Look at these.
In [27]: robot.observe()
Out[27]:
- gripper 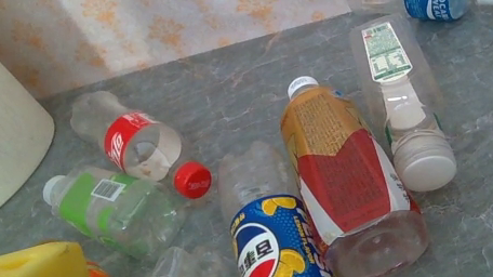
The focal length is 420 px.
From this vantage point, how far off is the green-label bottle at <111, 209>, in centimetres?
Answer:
34.2 cm
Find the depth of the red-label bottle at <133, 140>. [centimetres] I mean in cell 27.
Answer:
39.5 cm
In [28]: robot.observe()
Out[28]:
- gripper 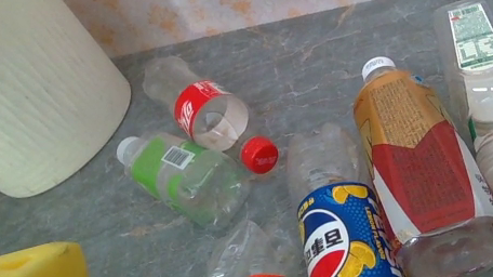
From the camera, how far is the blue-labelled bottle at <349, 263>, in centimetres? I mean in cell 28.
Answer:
23.9 cm
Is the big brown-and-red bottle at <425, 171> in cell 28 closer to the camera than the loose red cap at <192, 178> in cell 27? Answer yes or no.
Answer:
yes
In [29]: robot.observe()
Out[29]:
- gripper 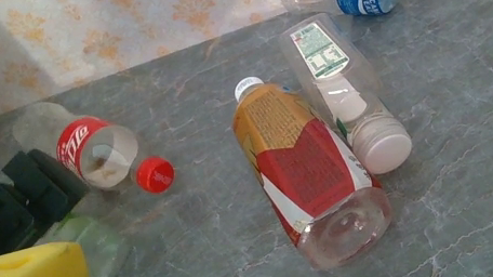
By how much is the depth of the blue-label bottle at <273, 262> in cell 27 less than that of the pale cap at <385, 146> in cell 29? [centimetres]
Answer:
4.4 cm
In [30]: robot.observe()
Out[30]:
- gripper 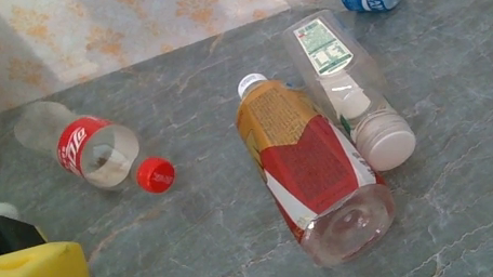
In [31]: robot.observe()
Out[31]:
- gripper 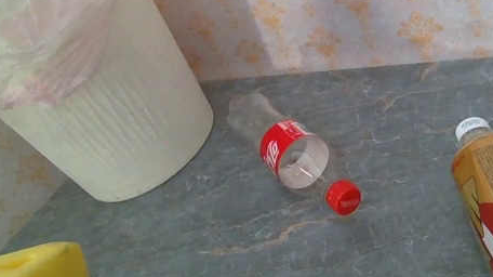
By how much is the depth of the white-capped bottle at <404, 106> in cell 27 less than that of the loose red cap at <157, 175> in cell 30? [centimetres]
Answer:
5.1 cm
